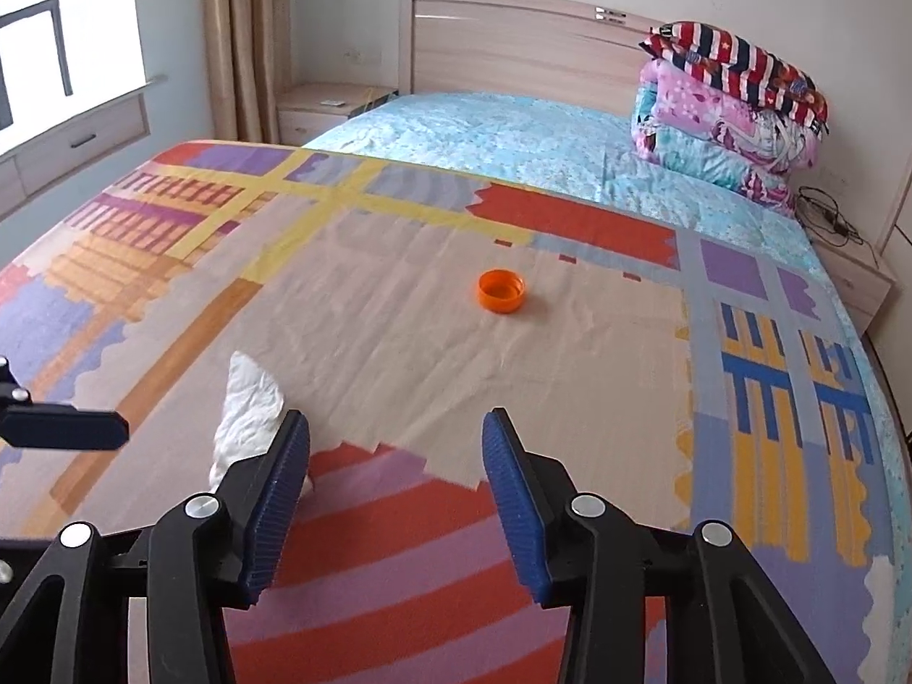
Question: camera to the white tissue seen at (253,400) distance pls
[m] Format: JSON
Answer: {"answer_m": 0.203}

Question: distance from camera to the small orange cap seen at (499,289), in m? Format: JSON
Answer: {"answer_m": 0.282}

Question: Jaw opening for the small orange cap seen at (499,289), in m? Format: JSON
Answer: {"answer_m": 0.031}

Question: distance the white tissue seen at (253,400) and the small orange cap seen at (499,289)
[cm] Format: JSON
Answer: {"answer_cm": 16.5}

